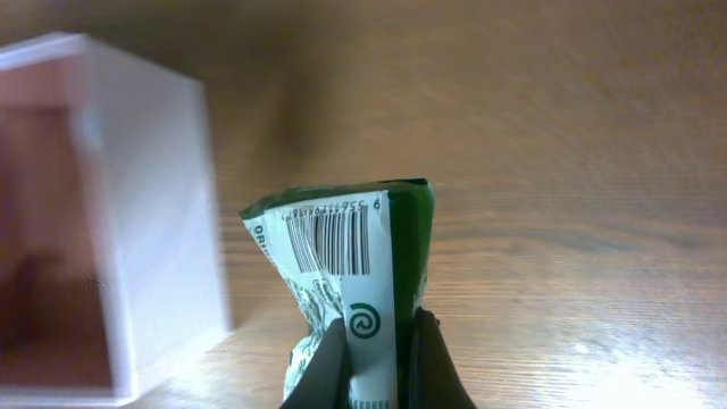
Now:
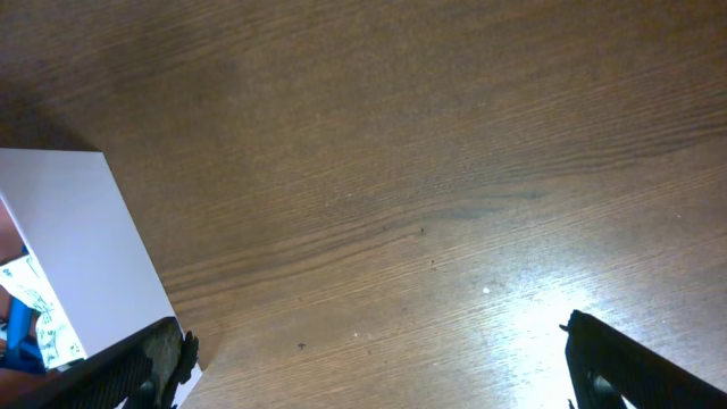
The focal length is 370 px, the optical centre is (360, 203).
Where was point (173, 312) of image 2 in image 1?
[220, 260]
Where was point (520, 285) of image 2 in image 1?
[634, 359]
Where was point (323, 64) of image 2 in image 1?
[445, 25]
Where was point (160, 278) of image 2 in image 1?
[217, 222]
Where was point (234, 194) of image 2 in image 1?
[311, 153]
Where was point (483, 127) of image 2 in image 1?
[634, 139]
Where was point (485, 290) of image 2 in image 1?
[580, 348]
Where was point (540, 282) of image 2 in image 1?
[666, 364]
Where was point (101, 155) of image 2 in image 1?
[197, 83]
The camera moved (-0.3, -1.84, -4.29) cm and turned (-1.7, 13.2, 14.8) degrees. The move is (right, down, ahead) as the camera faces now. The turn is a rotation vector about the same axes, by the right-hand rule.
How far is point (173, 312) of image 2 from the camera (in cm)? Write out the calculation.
Match in image 1: (220, 260)
Lens distortion: small
Without the rotation = (220, 260) rotated by (1.7, -13.2, -14.8) degrees = (135, 304)
Shift in x = 135 − 173 = -38 px
Pixels from centre = 135 − 360 = -225 px
Depth = (focal length × move right − pixels from centre × move ahead) ÷ shift = (370 × (-0.3) − (-225) × (-4.29)) ÷ (-38) = (-111 − 965.25) ÷ (-38) = -1076.25 ÷ (-38) = 28.3 cm
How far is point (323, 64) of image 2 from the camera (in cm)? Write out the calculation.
Match in image 1: (445, 25)
Lens distortion: small
Without the rotation = (445, 25) rotated by (1.7, -13.2, -14.8) degrees = (310, 9)
Shift in y = 9 − 64 = -55 px
Pixels from centre = 9 − 203 = -194 px
Depth = (focal length × move down − pixels from centre × move ahead) ÷ shift = (370 × (-1.84) − (-194) × (-4.29)) ÷ (-55) = (-680.8 − 832.26) ÷ (-55) = -1513.06 ÷ (-55) = 27.5 cm
